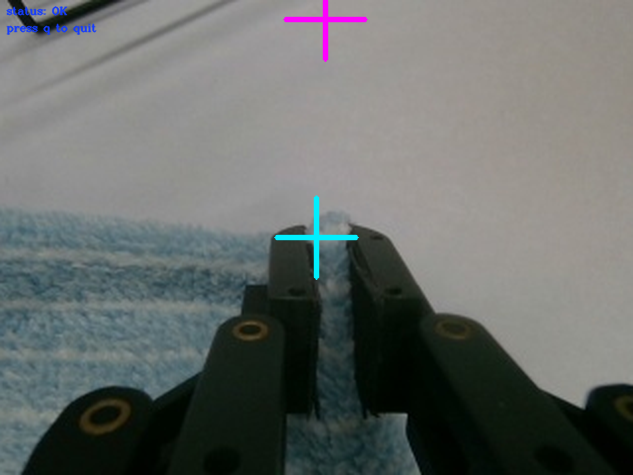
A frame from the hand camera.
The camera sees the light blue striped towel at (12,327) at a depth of 0.096m.
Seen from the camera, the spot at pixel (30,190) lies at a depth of 0.137m.
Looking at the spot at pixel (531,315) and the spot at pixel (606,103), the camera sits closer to the spot at pixel (531,315).
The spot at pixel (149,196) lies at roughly 0.143m from the camera.
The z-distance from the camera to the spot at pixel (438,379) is 0.063m.
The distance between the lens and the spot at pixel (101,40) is 0.165m.
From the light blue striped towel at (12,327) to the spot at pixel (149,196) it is 0.060m.
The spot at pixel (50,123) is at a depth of 0.148m.
